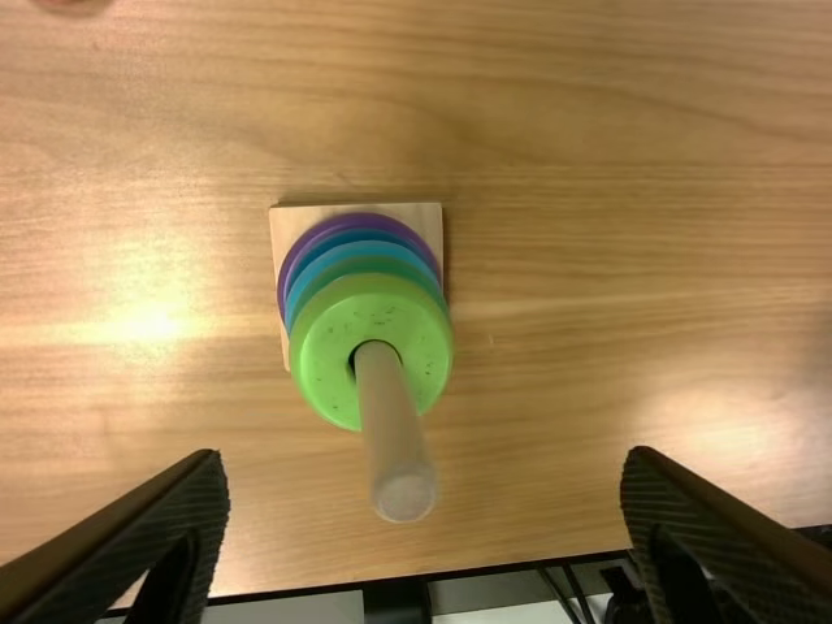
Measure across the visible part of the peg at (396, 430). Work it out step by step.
Actual size ≈ 1.3 cm
Edge pixels: (363, 435), (420, 427)
Apparent size = sqrt((420 - 363)^2 + (435 - 427)^2) = 58 px
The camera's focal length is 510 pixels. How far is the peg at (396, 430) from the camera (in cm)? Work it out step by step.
Depth = focal length * actual size / apparent size = 510 * 1.3 / 58 = 11.4 cm
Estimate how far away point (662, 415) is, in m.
0.332
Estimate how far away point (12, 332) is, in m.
0.253
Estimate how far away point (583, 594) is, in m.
0.372
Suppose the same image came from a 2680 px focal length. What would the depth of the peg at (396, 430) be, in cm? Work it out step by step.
Depth = focal length * actual size / apparent size = 2680 * 1.3 / 58 = 60.1 cm
